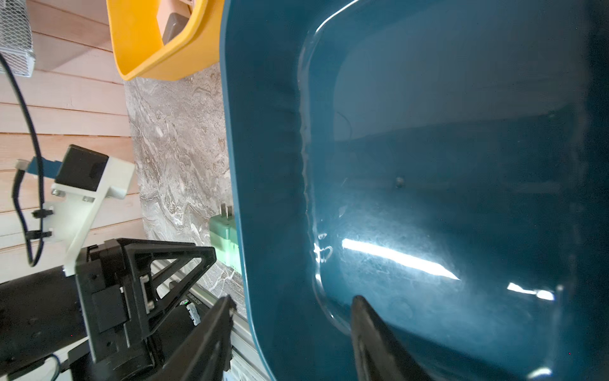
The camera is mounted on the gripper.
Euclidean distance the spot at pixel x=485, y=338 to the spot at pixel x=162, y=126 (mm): 459
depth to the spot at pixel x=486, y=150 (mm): 105
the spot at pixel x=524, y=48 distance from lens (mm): 93
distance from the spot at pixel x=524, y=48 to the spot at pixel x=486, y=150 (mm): 41
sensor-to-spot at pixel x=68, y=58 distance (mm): 444
